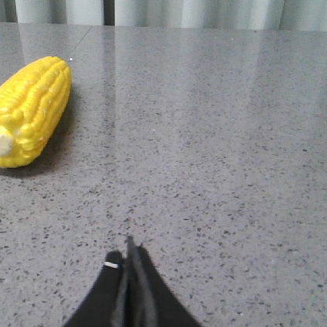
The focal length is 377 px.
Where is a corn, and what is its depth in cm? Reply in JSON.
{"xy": [23, 111], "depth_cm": 24.2}
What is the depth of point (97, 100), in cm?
37.3
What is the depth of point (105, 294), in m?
0.086
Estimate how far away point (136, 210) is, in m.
0.228
